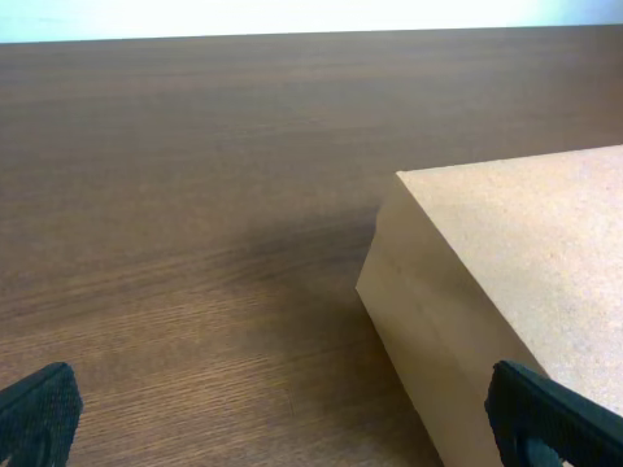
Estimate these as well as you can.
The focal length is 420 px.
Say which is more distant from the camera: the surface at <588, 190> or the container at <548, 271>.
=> It's the surface at <588, 190>.
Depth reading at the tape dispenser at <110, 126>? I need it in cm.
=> I'd need a view that shows the tape dispenser, and this one doesn't.
